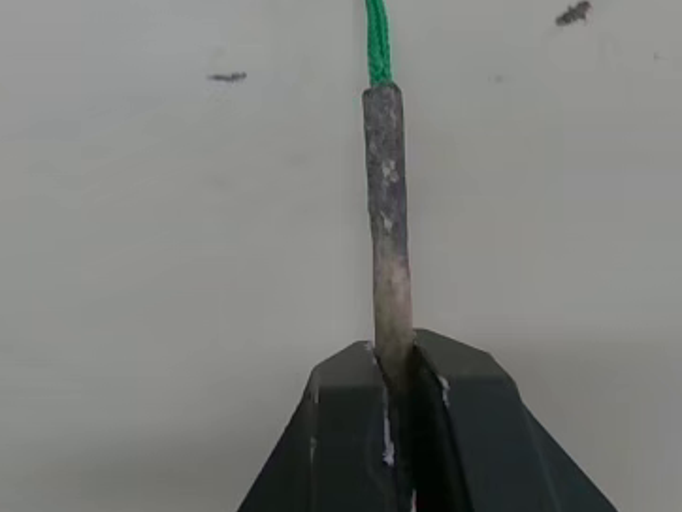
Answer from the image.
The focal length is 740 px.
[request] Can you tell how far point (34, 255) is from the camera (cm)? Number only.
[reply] 11.2
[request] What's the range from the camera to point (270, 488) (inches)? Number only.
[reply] 2.7
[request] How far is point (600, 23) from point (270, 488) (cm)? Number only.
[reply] 9.1
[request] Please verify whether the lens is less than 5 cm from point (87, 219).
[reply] nope
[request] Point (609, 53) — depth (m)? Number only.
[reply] 0.119
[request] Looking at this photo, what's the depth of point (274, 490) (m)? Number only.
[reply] 0.069
